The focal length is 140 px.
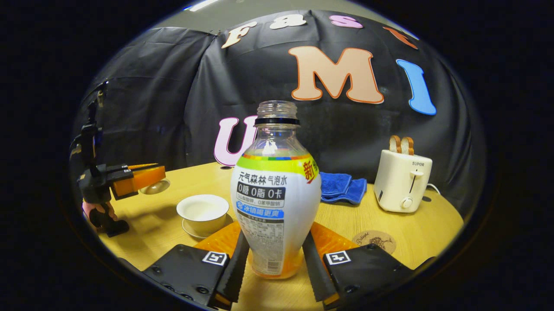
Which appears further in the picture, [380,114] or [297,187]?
[380,114]

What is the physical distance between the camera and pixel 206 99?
75.1 cm

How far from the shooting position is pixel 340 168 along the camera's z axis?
57.5cm

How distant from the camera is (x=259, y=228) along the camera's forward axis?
0.074 m

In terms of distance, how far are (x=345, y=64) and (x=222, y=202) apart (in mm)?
682

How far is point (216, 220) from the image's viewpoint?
0.596 ft

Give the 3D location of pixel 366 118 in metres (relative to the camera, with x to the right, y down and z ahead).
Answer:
(0.359, -0.185, 0.460)

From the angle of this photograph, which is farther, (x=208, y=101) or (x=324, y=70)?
(x=208, y=101)

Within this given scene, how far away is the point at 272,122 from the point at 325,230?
4.31 inches

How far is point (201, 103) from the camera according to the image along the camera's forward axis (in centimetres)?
75.7

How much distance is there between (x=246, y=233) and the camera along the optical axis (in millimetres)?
84

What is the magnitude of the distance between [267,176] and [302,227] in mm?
48

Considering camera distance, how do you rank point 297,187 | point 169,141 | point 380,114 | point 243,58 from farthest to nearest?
1. point 169,141
2. point 243,58
3. point 380,114
4. point 297,187

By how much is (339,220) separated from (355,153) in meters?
0.367

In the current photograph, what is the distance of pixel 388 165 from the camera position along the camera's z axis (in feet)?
0.986

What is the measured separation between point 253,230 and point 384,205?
1.226 feet

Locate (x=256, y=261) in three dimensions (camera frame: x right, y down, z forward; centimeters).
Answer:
(-2.0, 11.3, 9.7)

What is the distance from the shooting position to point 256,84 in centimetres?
62.7

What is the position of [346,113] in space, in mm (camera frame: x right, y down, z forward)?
(277, -207, 491)

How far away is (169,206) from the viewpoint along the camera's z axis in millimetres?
271

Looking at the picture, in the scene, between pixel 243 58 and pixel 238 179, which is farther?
pixel 243 58

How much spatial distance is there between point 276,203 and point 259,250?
0.202 feet

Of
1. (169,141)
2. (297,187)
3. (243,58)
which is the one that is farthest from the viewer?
(169,141)
